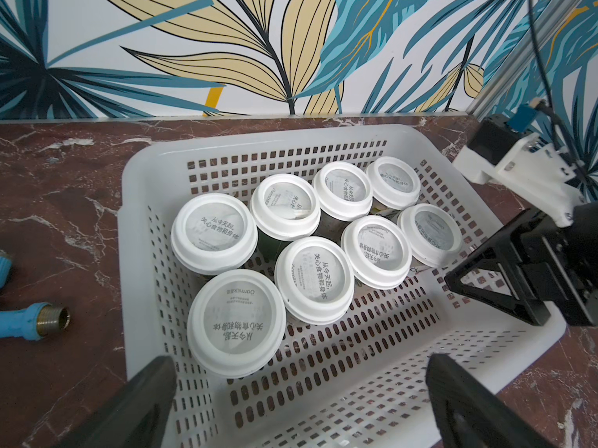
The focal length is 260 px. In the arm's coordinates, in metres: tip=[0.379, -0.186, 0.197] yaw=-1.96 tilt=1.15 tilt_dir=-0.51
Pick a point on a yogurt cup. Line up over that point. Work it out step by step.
Yogurt cup: at (236, 314)
Where the gripper would land: (246, 407)
Offset right in the image ≈ -0.022 m
Offset up in the image ≈ 0.051 m
Image right, in the arm's axes = (cos(yaw), sin(yaw)) = (cos(-1.96), sin(-1.96)) = (-0.379, -0.925)
Image up, in the arm's axes = (-sin(yaw), cos(yaw)) = (0.925, -0.379)
Move = offset right × image right + offset up × image up = -0.022 × (-0.379, -0.925) + 0.051 × (0.925, -0.379) = (0.056, 0.001) m
Goal = tip + move = (0.379, -0.186) + (0.056, 0.001) = (0.435, -0.185) m
Distance to move = √(0.056² + 0.001²) = 0.056 m
Lined up before the move (within 0.02 m)? 0.056 ≥ 0.02, so no
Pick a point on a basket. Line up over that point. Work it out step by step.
Basket: at (338, 394)
Where the gripper would land: (246, 407)
Offset right in the image ≈ 0.084 m
Offset up in the image ≈ 0.012 m
Image right, in the arm's axes = (cos(yaw), sin(yaw)) = (cos(-1.96), sin(-1.96)) = (-0.379, -0.925)
Image up, in the arm's axes = (-sin(yaw), cos(yaw)) = (0.925, -0.379)
Move = offset right × image right + offset up × image up = 0.084 × (-0.379, -0.925) + 0.012 × (0.925, -0.379) = (-0.021, -0.082) m
Goal = tip + move = (0.379, -0.186) + (-0.021, -0.082) = (0.358, -0.268) m
Distance to move = √((-0.021)² + (-0.082)²) = 0.085 m
Lined up before the move (within 0.02 m)? 0.085 ≥ 0.02, so no
